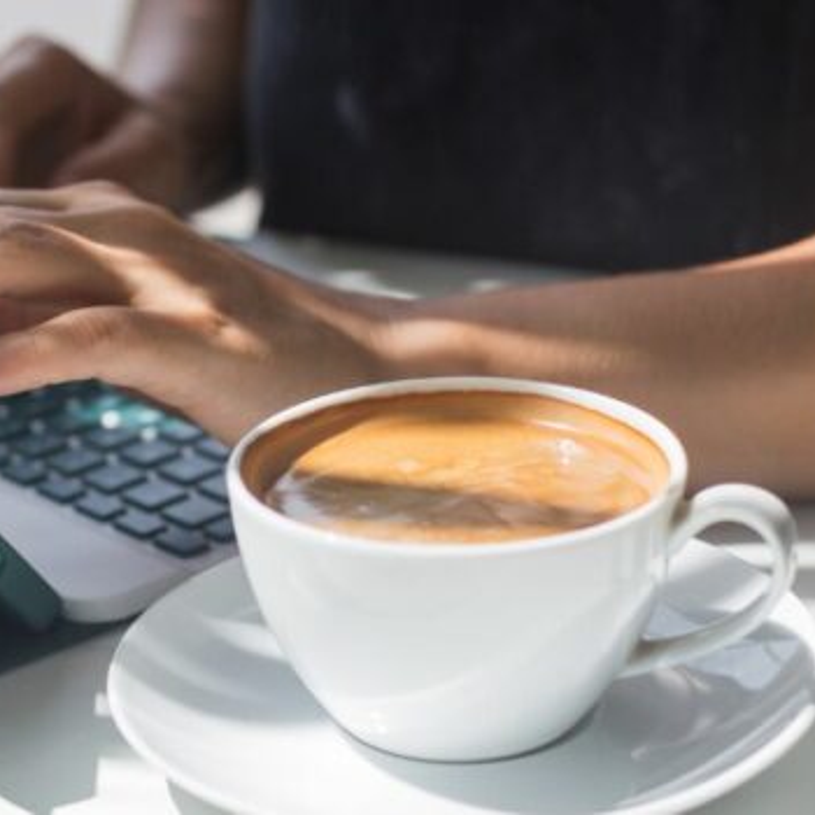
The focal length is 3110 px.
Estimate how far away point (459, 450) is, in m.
0.723
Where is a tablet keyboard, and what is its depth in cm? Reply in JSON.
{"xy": [52, 438], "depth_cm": 87.7}
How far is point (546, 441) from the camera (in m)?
0.722
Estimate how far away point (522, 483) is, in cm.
70.4
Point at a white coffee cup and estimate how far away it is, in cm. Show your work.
Position in the image: (485, 601)
Edge pixels: (271, 625), (792, 569)
Apparent span = √((792 - 271)² + (625 - 569)²) = 524 px
True span ≈ 11.4 cm
Depth = focal length × true span / apparent span = 3110 × 11.4 / 524 = 67.7 cm
